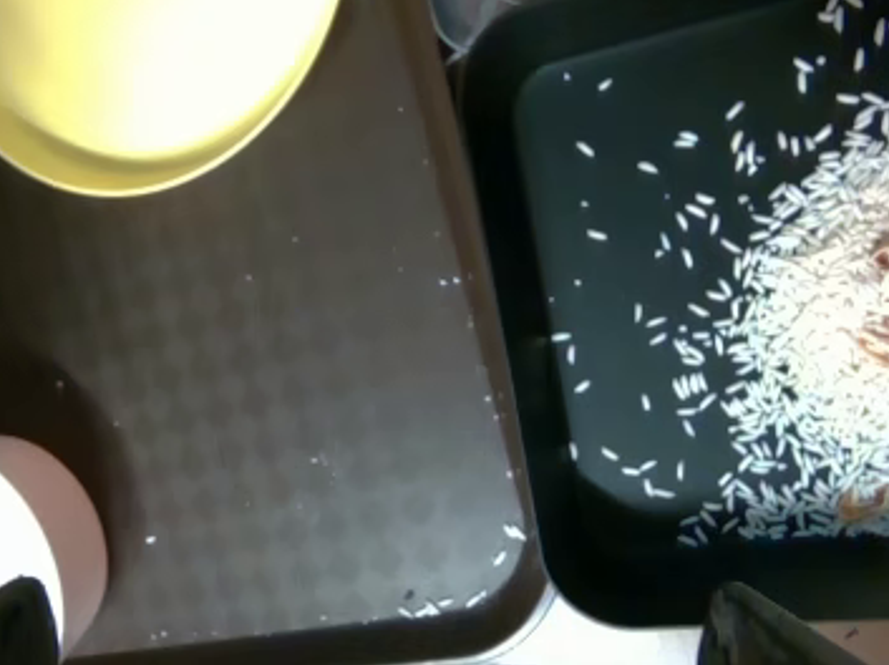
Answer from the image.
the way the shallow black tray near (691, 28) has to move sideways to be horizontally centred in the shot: left.
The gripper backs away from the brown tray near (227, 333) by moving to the right.
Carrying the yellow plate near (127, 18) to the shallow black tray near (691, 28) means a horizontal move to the right in the frame.
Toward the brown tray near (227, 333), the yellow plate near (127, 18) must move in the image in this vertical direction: down.
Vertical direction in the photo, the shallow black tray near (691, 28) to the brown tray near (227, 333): down.
